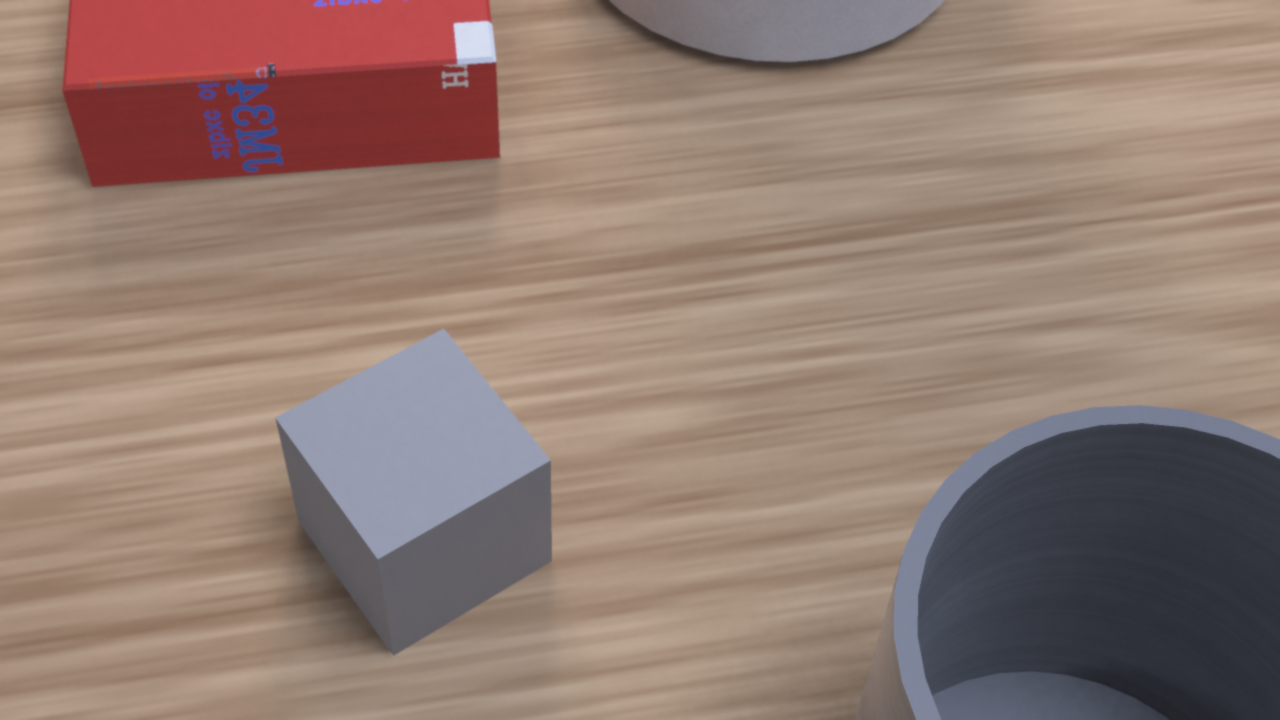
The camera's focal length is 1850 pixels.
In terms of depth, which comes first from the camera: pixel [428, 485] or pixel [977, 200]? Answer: pixel [428, 485]
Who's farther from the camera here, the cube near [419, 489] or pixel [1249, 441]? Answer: cube near [419, 489]
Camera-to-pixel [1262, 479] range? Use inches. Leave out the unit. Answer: 10.1
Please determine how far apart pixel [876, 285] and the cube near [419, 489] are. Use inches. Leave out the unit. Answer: 4.5
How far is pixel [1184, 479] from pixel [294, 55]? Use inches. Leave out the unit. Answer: 7.5
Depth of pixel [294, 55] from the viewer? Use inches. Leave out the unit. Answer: 14.1
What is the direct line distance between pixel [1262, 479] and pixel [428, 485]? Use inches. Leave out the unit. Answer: 5.0
